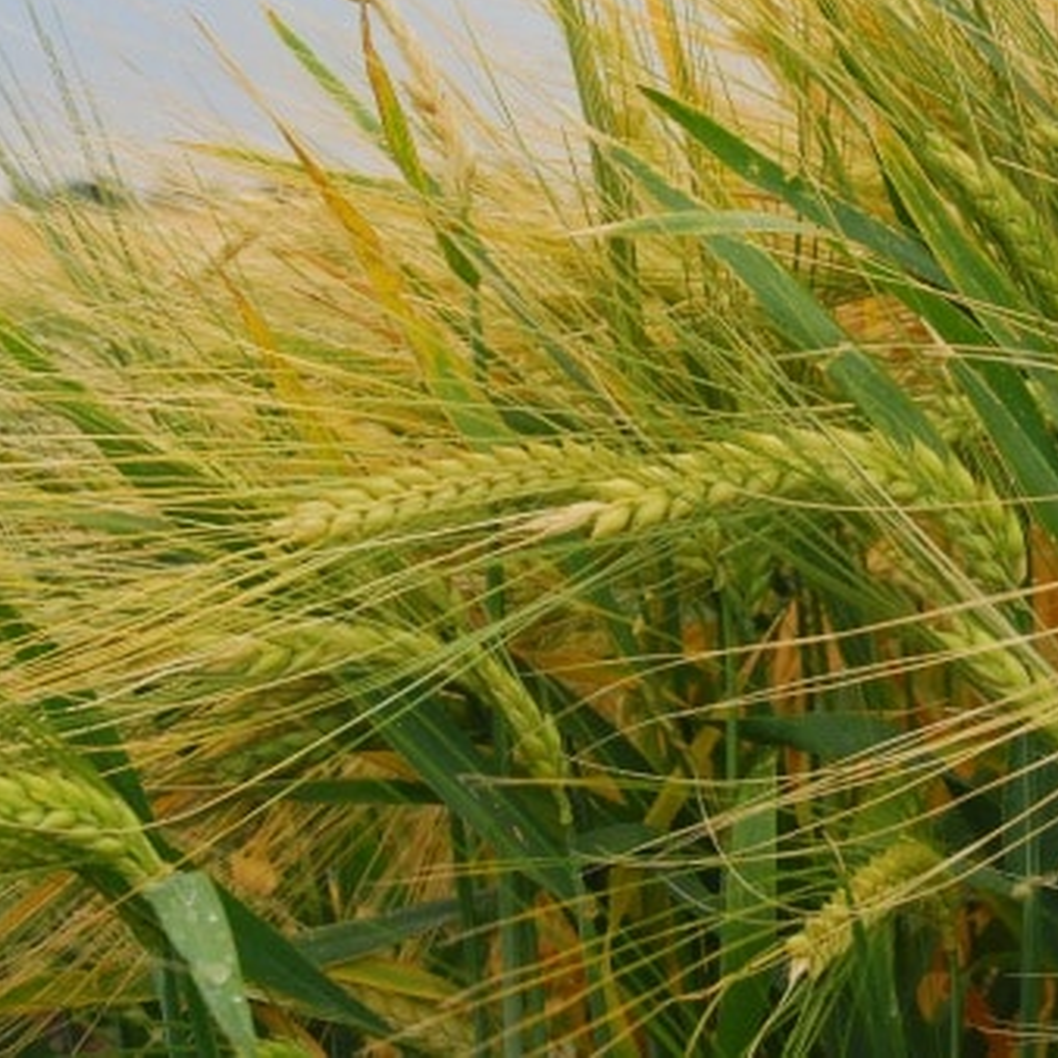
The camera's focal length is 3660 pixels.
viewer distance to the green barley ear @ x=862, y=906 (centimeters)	75.4
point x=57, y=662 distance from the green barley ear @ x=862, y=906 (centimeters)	18.4
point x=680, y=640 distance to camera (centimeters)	85.3
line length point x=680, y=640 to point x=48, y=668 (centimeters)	15.0
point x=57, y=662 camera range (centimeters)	79.3
